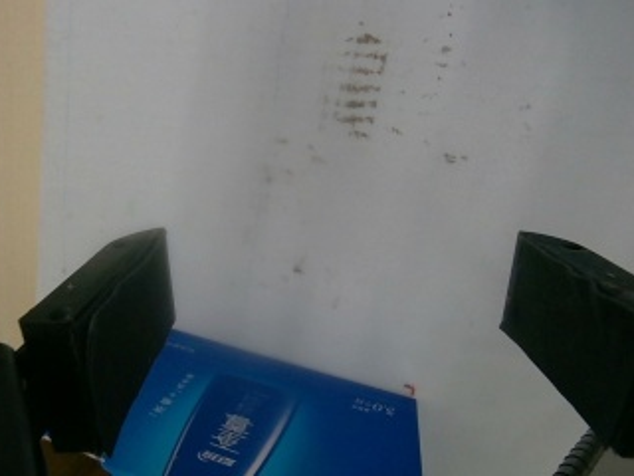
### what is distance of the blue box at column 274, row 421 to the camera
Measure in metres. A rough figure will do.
0.29 m.

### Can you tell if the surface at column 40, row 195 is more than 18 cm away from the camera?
Yes

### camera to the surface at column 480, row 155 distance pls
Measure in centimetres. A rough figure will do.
Looks like 31 cm.

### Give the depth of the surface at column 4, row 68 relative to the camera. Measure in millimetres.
Depth: 366 mm.

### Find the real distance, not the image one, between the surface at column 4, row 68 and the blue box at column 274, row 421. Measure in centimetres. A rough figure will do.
~38 cm

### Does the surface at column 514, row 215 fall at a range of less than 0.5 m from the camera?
Yes

